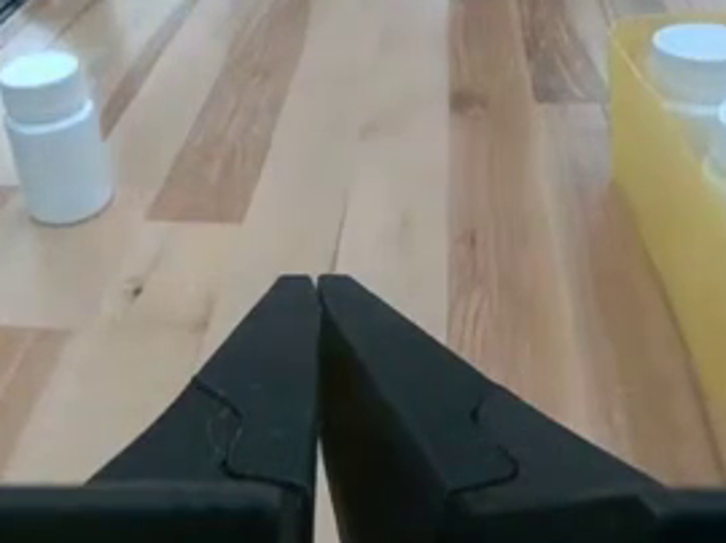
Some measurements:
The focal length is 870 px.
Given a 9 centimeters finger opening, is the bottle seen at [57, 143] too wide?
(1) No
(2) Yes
(1)
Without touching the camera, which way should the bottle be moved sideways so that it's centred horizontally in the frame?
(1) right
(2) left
(1)
